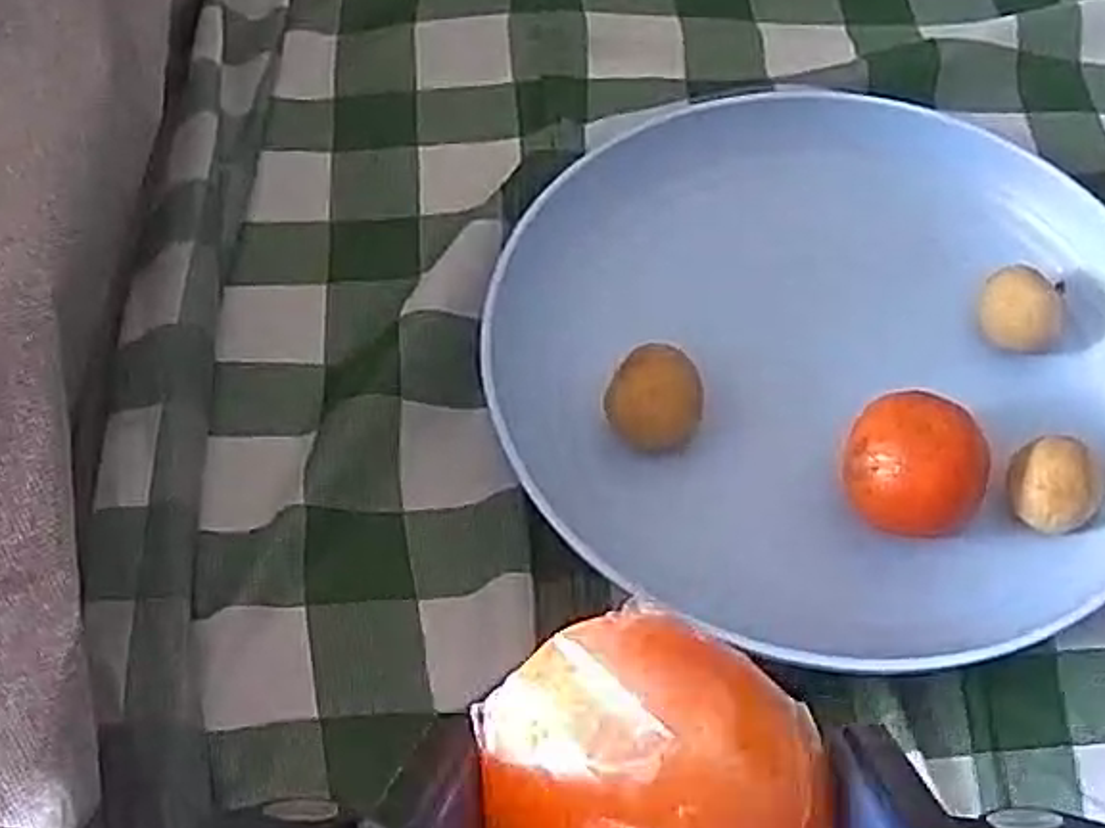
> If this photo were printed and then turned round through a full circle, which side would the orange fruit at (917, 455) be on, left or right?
right
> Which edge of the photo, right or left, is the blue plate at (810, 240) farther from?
left
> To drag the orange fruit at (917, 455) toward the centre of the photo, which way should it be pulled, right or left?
left
